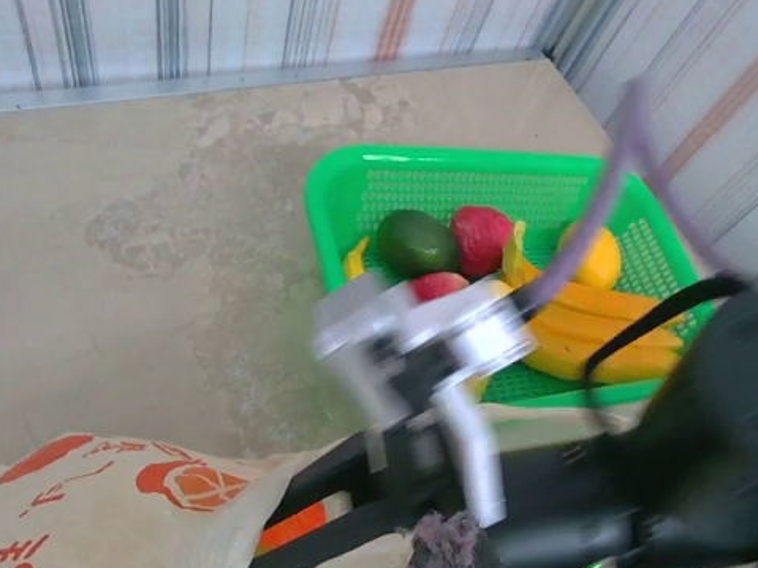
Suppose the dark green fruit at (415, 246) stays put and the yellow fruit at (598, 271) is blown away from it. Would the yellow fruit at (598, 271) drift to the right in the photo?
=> yes
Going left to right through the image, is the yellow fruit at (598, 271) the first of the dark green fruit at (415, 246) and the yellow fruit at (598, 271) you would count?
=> no
